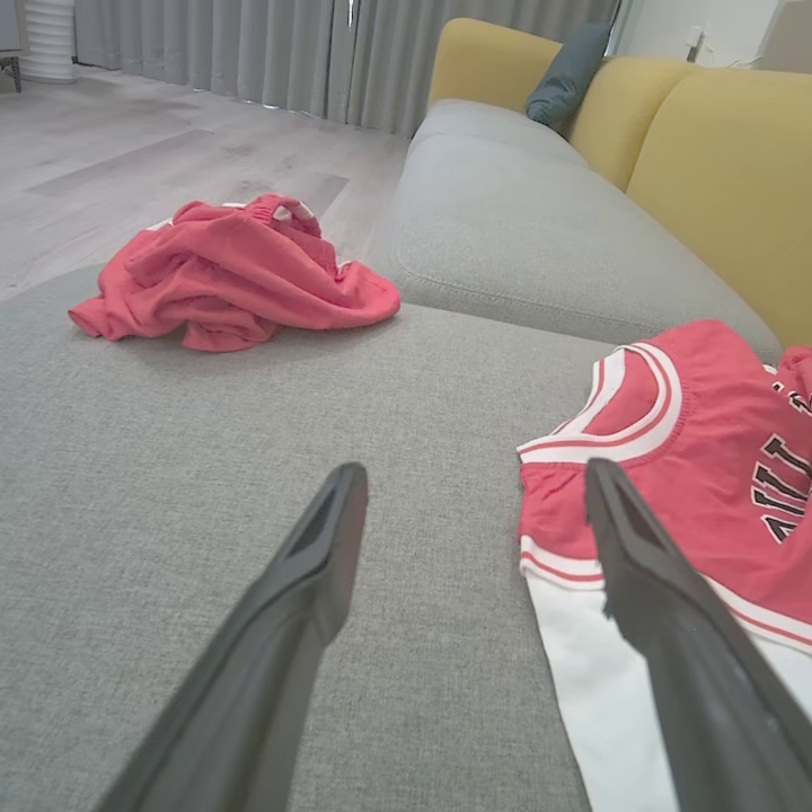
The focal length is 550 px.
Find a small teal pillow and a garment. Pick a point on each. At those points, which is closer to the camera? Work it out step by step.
Small teal pillow: pixel (555, 99), depth ≈ 218.1 cm
Garment: pixel (229, 272), depth ≈ 31.5 cm
Comparison: 31.5 < 218.1
Closer to the camera: garment
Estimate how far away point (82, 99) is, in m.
2.40
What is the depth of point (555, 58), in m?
2.39
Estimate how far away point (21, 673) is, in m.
0.17
